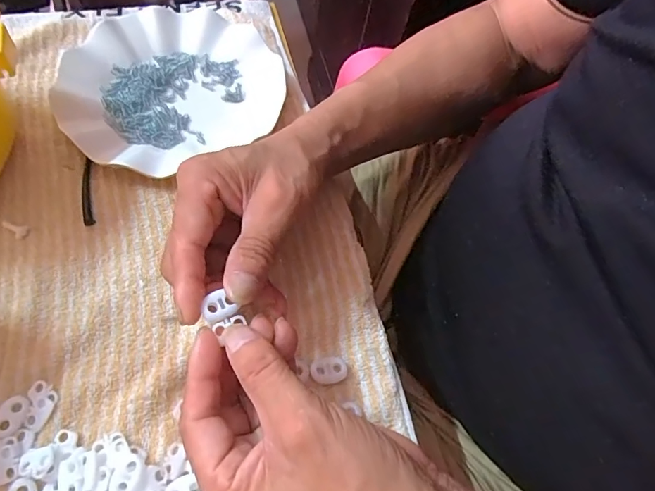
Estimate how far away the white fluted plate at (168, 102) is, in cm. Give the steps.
Endpoints: (49, 92), (286, 92)
Physical size ≈ 20.0 cm
Size in the image = 286 - 49 = 237 px
Focal length ≈ 460 px
Depth = focal length * physical size / size in the image = 460 * 20.0 / 237 = 38.8 cm
